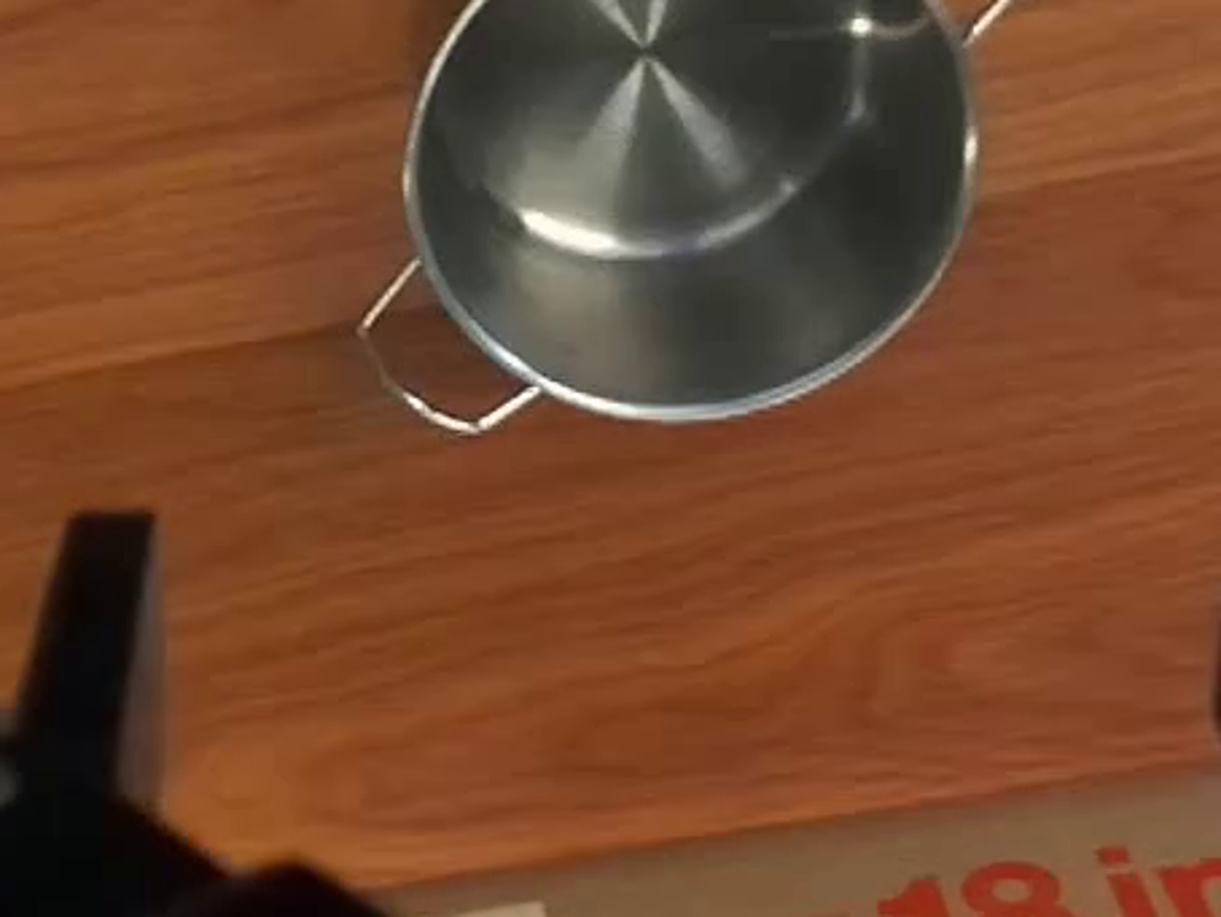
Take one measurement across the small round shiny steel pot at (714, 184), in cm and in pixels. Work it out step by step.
Physical span ≈ 10.0 cm
Edges: (432, 66), (972, 201)
Apparent span = √((972 - 432)² + (201 - 66)²) = 557 px
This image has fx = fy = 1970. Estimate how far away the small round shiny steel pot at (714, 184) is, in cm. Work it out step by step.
Distance = focal length × physical span / apparent span = 1970 × 10.0 / 557 = 35.4 cm
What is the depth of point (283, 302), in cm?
41.7
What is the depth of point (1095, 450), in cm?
42.3
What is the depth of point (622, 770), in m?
0.46
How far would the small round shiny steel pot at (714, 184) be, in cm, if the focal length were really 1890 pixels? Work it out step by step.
Distance = focal length × physical span / apparent span = 1890 × 10.0 / 557 = 33.9 cm
